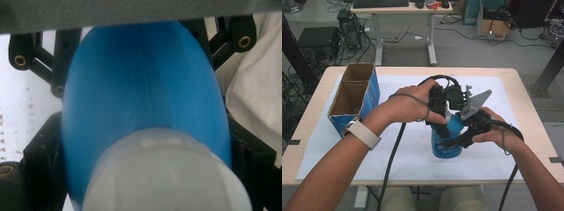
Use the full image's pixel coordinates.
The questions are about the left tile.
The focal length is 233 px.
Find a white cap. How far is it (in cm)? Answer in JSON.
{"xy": [166, 191], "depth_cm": 5.3}
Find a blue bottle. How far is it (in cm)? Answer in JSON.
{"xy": [145, 106], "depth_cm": 6.8}
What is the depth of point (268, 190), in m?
0.072
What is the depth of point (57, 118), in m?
0.094
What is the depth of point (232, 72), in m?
0.419
